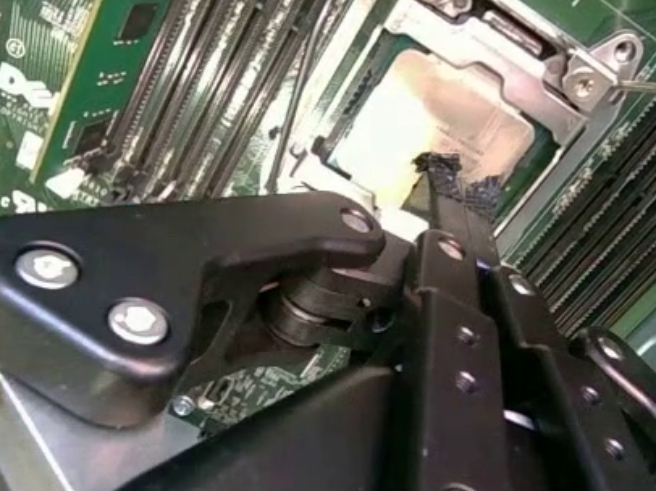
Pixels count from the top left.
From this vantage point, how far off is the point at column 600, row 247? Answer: 0.184 metres
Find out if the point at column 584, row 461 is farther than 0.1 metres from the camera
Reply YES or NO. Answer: NO
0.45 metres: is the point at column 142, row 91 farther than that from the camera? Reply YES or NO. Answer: NO
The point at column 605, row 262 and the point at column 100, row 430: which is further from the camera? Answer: the point at column 605, row 262
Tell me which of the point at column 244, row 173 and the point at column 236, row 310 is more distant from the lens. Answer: the point at column 244, row 173
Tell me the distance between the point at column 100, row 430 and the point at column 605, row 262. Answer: 0.159 metres
